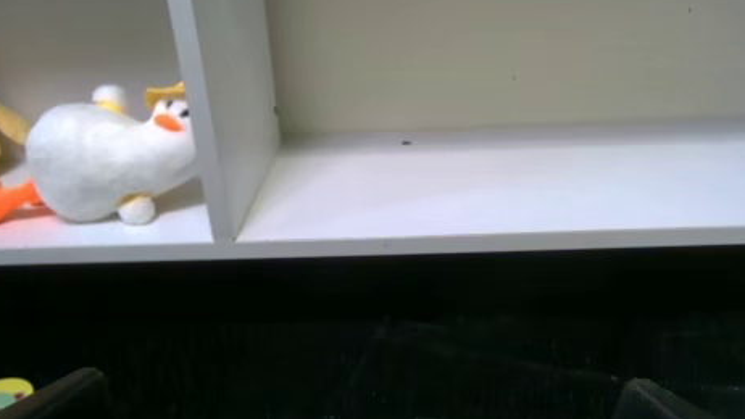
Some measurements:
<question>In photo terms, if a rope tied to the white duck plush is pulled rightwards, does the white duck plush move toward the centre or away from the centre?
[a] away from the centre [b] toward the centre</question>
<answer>[b]</answer>
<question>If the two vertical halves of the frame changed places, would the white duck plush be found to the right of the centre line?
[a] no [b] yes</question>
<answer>[b]</answer>
